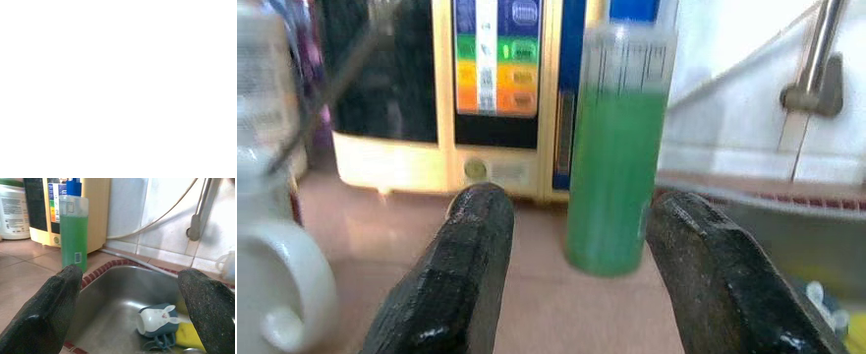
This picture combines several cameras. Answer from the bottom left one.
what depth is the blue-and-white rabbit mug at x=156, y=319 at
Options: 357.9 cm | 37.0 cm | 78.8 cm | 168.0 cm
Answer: 37.0 cm
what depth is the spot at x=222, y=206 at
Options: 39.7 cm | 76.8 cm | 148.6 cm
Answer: 39.7 cm
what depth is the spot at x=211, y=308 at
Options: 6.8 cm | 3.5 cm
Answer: 6.8 cm
